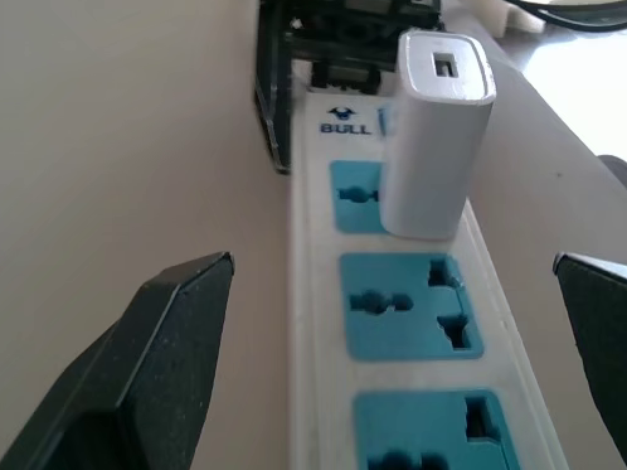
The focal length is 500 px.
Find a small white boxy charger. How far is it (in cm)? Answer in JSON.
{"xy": [445, 95], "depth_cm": 12.0}
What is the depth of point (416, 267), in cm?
14.2
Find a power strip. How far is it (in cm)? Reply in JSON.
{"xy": [387, 450], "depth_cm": 10.8}
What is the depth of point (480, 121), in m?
0.123
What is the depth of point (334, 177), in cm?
16.5
